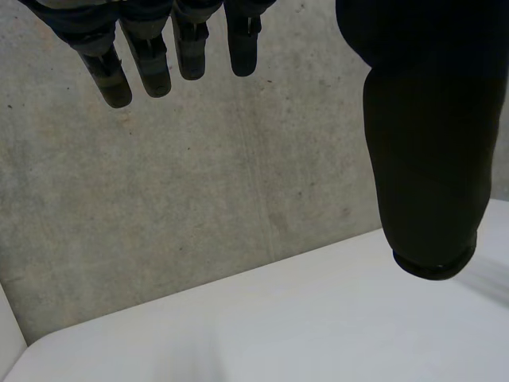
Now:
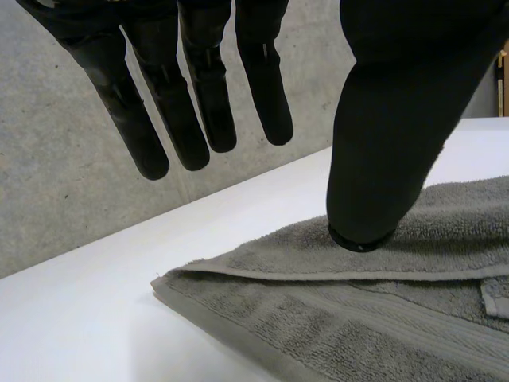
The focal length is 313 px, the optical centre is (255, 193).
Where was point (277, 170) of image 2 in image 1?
[357, 240]
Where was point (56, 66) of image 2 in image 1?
[188, 148]
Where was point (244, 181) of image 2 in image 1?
[325, 246]
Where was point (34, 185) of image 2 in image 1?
[159, 239]
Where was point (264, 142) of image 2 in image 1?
[347, 213]
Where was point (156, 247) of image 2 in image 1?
[250, 307]
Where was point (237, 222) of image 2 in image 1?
[320, 295]
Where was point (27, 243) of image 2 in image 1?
[148, 282]
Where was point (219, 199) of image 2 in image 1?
[302, 263]
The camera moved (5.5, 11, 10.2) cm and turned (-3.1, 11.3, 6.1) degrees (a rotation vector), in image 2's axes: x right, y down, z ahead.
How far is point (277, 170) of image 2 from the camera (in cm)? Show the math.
Same point in image 1: (357, 240)
Lens distortion: small
With the camera's turn undone = (357, 240) rotated by (3.1, -11.3, -6.1) degrees = (295, 214)
Disparity in y = 214 − 170 = 44 px
Pixels from centre = 214 − 193 = 21 px
Depth = (focal length × move down − pixels from centre × move ahead) ÷ disparity = (313 × 11 − 21 × 10.2) ÷ 44 = (3443 − 214.2) ÷ 44 = 3228.8 ÷ 44 = 73.4 cm
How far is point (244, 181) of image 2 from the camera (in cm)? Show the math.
Same point in image 1: (325, 246)
Lens distortion: small
With the camera's turn undone = (325, 246) rotated by (3.1, -11.3, -6.1) degrees = (266, 223)
Disparity in y = 223 − 181 = 42 px
Pixels from centre = 223 − 193 = 30 px
Depth = (focal length × move down − pixels from centre × move ahead) ÷ disparity = (313 × 11 − 30 × 10.2) ÷ 42 = (3443 − 306) ÷ 42 = 3137 ÷ 42 = 74.7 cm
